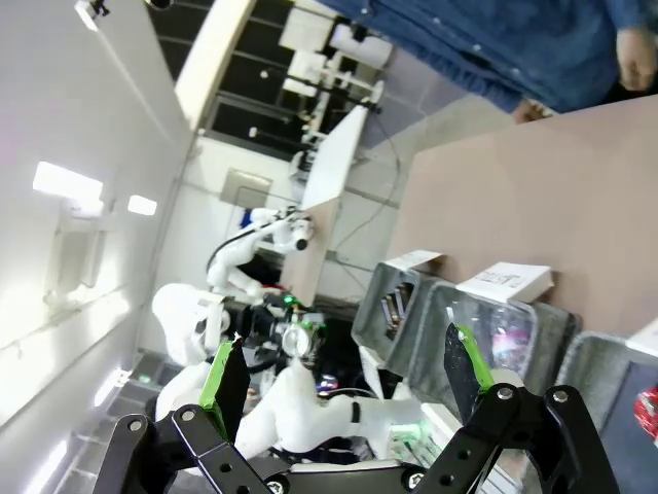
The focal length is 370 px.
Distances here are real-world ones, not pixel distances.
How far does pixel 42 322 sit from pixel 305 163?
14.390 feet

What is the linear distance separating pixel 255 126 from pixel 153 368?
423.8 centimetres

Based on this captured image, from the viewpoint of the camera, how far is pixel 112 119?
2.655 m

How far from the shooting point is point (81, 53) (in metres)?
1.785

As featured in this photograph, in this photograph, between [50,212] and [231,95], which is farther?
[231,95]

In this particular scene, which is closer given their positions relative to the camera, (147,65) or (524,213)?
(524,213)

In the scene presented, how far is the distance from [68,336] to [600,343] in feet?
11.423

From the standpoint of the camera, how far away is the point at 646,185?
36.6 cm

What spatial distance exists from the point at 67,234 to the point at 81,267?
19.46 inches

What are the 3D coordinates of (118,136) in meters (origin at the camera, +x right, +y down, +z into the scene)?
(-1.888, -1.061, 2.903)

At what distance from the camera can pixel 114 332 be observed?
4.088m

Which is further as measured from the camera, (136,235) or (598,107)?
(136,235)

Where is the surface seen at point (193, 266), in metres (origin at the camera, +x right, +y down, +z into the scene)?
(-2.179, 0.185, 5.811)

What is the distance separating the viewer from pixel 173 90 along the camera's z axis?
12.980ft

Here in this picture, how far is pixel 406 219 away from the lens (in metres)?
1.095

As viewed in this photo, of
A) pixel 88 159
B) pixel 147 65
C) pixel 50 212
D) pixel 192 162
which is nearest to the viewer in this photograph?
pixel 50 212

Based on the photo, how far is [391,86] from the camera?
4.502m

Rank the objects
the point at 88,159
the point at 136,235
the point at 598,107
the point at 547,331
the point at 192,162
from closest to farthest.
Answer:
the point at 547,331 → the point at 598,107 → the point at 88,159 → the point at 136,235 → the point at 192,162

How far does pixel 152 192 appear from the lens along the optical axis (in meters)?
4.475

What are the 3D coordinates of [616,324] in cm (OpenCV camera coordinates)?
(37.1, 9.0, 37.9)

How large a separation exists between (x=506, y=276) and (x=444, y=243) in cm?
32.4

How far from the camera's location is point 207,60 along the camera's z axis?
521.6 centimetres

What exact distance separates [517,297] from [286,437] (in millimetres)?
651
